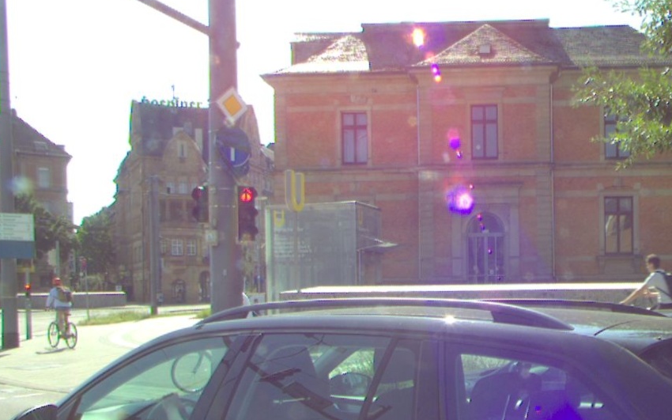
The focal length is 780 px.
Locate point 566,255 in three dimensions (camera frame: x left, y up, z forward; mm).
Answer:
(-10603, -1894, 34664)

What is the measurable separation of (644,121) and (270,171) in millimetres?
30660

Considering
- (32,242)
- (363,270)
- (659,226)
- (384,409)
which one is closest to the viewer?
(384,409)

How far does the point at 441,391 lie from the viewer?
3.82m

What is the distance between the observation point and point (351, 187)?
3747 centimetres

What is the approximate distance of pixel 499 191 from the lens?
34849 millimetres

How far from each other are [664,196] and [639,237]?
213 centimetres

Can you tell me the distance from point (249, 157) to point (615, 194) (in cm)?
2581

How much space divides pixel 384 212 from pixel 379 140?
10.7ft

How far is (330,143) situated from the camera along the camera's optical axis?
124 ft

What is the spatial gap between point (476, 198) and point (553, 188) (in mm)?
3581

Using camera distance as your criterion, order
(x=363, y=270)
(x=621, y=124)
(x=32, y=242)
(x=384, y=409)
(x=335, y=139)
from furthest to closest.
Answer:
(x=335, y=139)
(x=363, y=270)
(x=32, y=242)
(x=621, y=124)
(x=384, y=409)

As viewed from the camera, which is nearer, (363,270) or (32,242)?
(32,242)

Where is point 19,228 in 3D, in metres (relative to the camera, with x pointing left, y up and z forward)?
(8.95, -0.62, 25.12)

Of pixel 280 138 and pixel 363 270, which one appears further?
pixel 280 138

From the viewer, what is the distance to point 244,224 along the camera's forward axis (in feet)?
40.5

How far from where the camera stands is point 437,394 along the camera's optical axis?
12.5ft

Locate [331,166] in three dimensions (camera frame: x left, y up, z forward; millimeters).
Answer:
(67, 1921, 37780)

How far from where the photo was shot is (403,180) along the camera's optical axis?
36.9 metres

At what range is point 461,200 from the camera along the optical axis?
35.3 m

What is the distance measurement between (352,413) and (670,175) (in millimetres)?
33305

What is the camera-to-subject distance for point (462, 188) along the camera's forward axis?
35.3 metres

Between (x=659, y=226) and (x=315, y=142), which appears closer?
(x=659, y=226)
